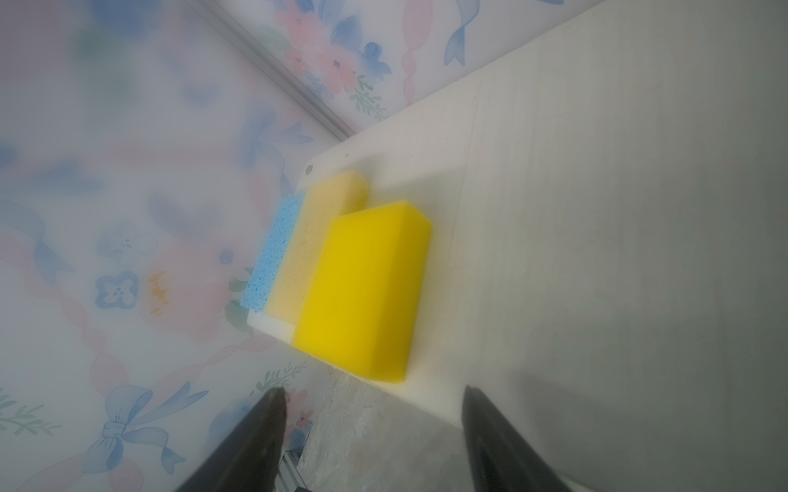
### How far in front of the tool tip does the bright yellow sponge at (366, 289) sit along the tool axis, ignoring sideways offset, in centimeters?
5.7 cm

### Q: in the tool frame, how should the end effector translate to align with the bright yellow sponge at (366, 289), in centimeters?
left by 0.2 cm, up by 0.4 cm

